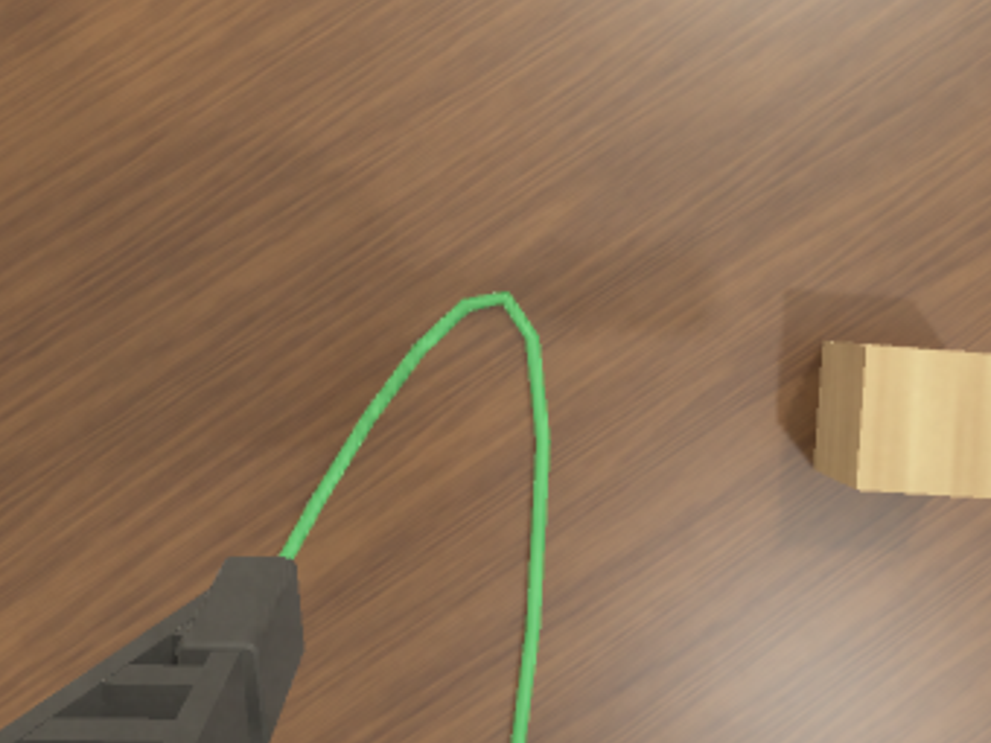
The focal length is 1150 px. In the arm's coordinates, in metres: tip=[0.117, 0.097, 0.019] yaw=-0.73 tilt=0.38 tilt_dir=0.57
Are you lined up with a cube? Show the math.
Cube: at (910, 421)
Spot straight below the gripper: (590, 488)
Gap right in the image ≈ 0.063 m
Gap up in the image ≈ 0.018 m
Image right, in the arm's axes = (cos(yaw), sin(yaw)) = (cos(-0.73), sin(-0.73)) = (0.745, -0.667)
Image up, in the arm's axes = (-sin(yaw), cos(yaw)) = (0.667, 0.745)
Move = gap right * image right + gap up * image up = 0.063 * (0.745, -0.667) + 0.018 * (0.667, 0.745) = (0.059, -0.029) m
Target = tip + move = (0.117, 0.097) + (0.059, -0.029) = (0.176, 0.068) m
Length of the move = sqrt(0.059^2 + (-0.029)^2) = 0.066 m
Lined up (within 0.02 m)? 0.066 >= 0.02, so no
